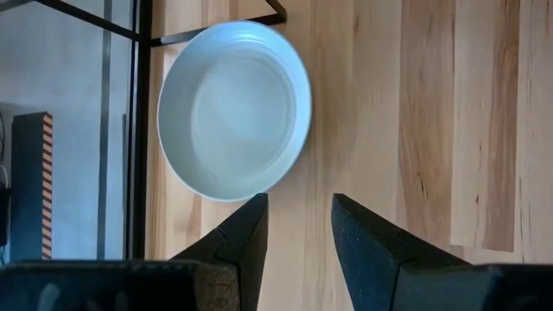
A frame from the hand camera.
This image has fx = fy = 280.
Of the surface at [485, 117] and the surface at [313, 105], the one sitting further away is the surface at [313, 105].
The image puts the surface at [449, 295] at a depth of five centimetres.
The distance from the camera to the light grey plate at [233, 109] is thirty-three centimetres.
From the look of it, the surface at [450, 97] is twenty-four centimetres from the camera.
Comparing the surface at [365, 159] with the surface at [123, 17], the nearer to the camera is the surface at [365, 159].
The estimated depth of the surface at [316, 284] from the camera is twenty-nine centimetres.
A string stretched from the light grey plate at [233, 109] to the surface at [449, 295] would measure thirty centimetres.
